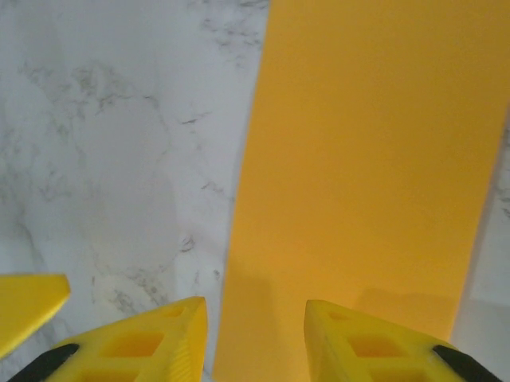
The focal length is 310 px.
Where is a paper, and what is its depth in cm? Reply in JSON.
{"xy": [366, 159], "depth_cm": 12.0}
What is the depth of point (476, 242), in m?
0.099
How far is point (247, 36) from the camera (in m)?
0.156
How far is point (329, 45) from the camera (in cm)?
13.0
